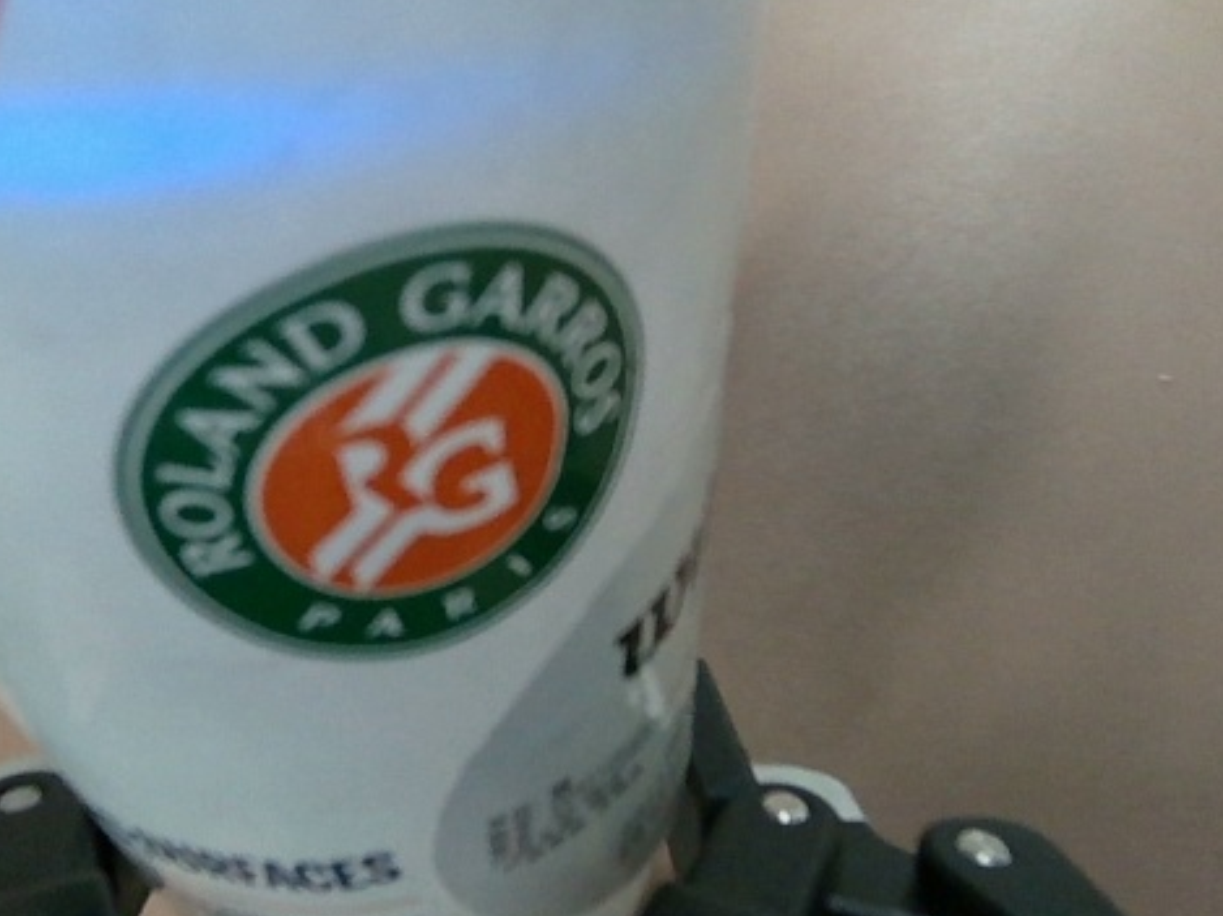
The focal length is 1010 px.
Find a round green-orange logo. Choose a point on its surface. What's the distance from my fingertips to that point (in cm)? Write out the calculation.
Where the fingertips would meet: pixel (432, 740), depth ≈ 16.4 cm
Round green-orange logo: pixel (374, 452), depth ≈ 6.3 cm
Ahead = object depth - fingertip depth = 6.3 - 16.4 = -10.1 cm
Right of the fingertips ≈ 0.3 cm
Down from the fingertips ≈ -5.6 cm
Total distance = sqrt(ahead^2 + right^2 + down^2) = sqrt((-10.1)^2 + 0.3^2 + (-5.6)^2) = 11.6 cm
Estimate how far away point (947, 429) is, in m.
0.231
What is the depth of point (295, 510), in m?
0.063
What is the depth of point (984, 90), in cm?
32.4
